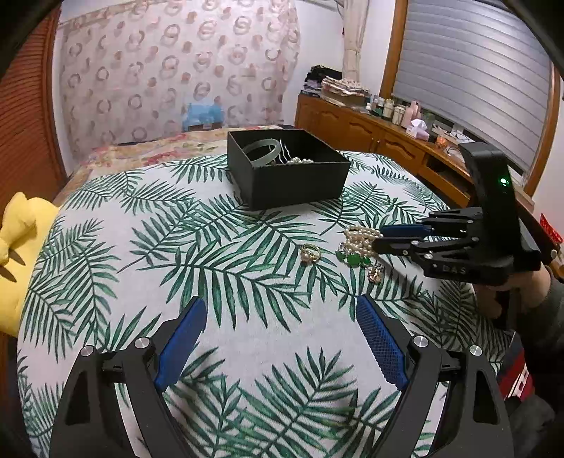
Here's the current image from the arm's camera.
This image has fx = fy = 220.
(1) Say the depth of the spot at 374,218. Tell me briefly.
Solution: 26.8 cm or so.
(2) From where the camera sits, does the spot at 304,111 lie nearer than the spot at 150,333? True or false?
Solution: false
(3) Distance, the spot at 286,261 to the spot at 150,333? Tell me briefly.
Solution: approx 13.4 cm
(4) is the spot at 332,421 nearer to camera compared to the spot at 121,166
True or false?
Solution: true
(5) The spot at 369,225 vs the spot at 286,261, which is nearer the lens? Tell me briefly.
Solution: The spot at 286,261 is closest.
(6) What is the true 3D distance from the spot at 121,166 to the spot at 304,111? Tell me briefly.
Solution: Straight line: 179.3 cm.
